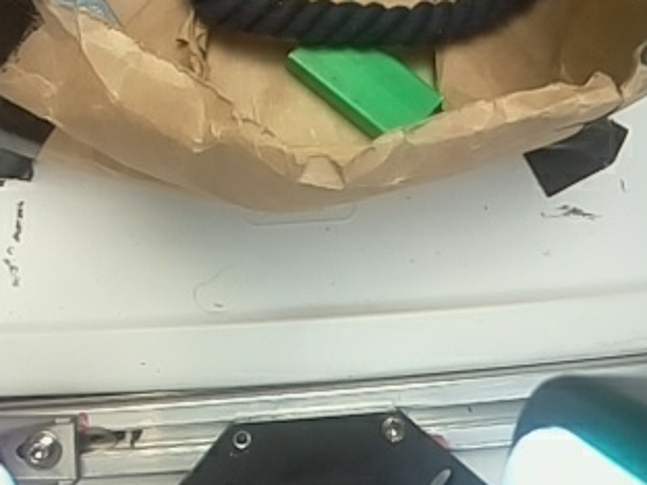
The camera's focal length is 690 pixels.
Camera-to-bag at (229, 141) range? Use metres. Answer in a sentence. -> I'd say 0.162 meters.
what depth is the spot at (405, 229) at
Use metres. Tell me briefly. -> Maybe 0.296 meters.
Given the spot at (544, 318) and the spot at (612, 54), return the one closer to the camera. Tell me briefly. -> The spot at (612, 54), by the look of it.
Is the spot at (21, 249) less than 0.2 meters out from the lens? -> no
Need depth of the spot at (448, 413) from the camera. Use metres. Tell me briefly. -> Roughly 0.295 meters.
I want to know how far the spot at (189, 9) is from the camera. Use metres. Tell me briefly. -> 0.281 meters.
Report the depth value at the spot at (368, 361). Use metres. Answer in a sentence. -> The depth is 0.292 meters.
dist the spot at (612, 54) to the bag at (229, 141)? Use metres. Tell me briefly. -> Around 0.154 meters.
